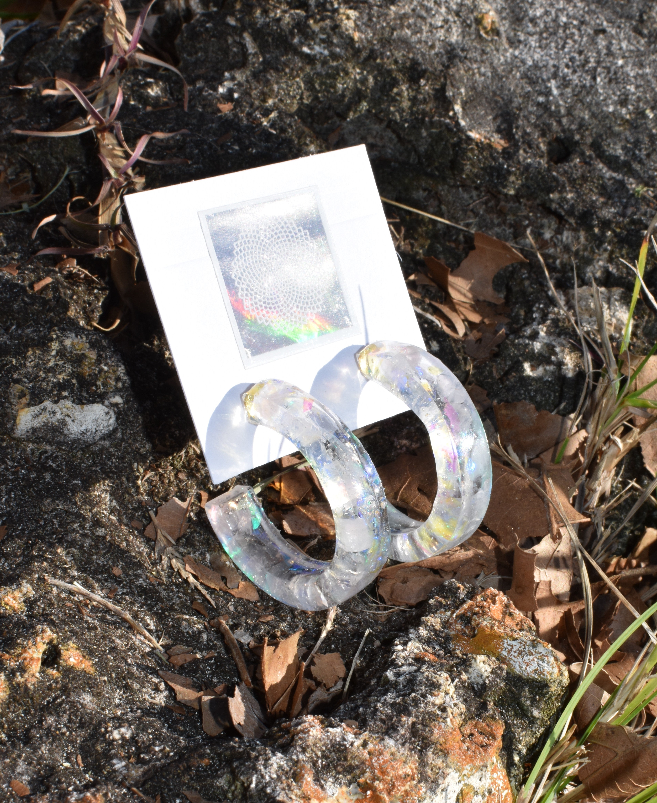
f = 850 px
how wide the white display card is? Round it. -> approximately 6 centimetres
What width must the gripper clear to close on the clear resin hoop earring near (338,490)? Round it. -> approximately 4 centimetres
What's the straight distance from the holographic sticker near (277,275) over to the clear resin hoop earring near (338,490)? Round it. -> approximately 5 centimetres
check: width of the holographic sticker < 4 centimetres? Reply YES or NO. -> YES
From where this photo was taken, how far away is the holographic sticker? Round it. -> approximately 18 centimetres
